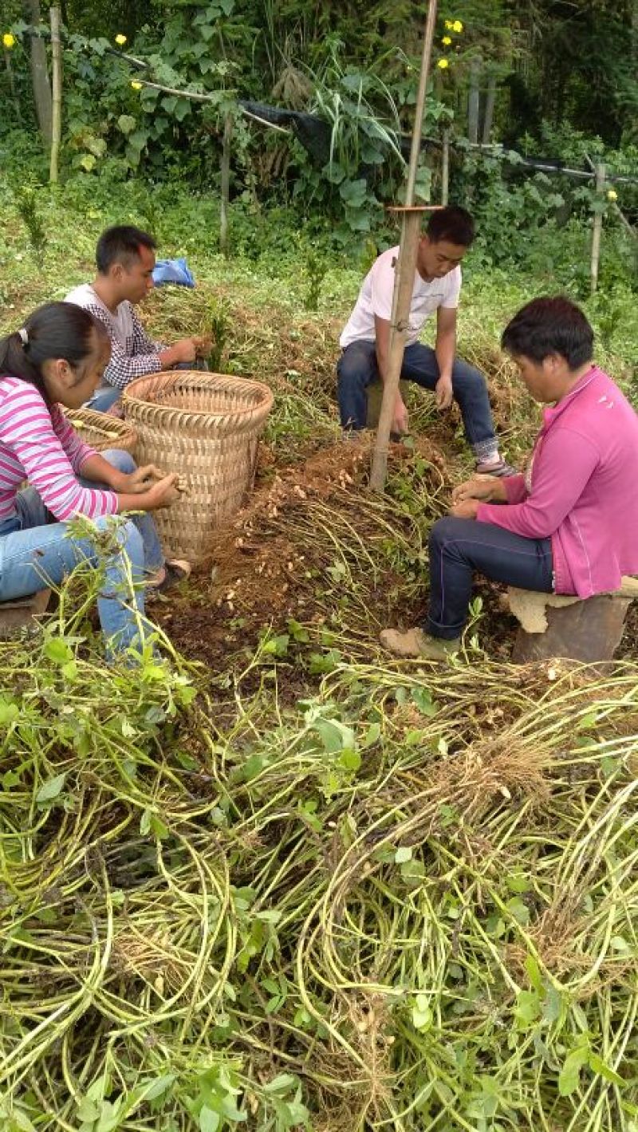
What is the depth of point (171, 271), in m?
5.223
